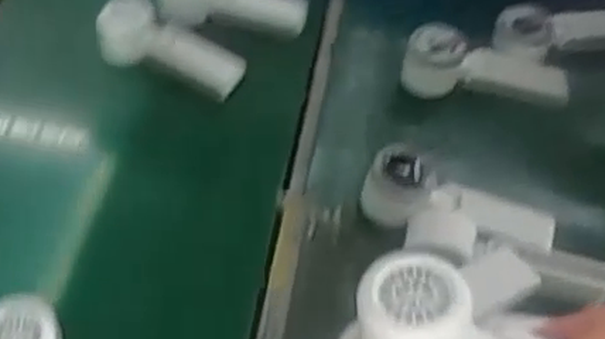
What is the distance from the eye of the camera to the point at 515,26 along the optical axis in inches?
34.14

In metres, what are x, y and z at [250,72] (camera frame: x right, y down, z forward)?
(-0.057, -0.107, 0.908)

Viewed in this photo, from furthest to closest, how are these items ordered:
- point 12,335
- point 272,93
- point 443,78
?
point 272,93 > point 443,78 > point 12,335

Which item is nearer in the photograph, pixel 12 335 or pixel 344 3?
pixel 12 335

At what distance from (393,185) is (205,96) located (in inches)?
11.05

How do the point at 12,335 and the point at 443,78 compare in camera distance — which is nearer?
the point at 12,335

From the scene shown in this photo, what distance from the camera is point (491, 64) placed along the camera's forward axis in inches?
32.96

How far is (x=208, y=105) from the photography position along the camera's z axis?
0.909 metres

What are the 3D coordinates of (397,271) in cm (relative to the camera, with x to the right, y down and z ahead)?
(4.9, 5.3, 42.9)

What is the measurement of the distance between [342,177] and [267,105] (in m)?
0.118

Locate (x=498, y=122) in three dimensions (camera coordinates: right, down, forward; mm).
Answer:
(199, -48, 848)

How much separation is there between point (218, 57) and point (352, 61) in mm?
176

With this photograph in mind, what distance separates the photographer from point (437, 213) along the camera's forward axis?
0.710 metres

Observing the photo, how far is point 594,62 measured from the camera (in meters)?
0.864

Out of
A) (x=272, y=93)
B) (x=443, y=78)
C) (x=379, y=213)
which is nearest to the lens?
(x=379, y=213)

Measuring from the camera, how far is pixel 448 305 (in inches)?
16.03

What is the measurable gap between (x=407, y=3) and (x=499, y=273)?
0.453 m

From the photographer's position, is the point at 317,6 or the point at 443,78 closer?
the point at 443,78

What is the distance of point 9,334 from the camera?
620 mm

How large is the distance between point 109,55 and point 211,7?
0.131m

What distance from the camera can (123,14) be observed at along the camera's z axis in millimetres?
856

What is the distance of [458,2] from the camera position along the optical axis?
0.986 m

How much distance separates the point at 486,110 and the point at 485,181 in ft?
0.257
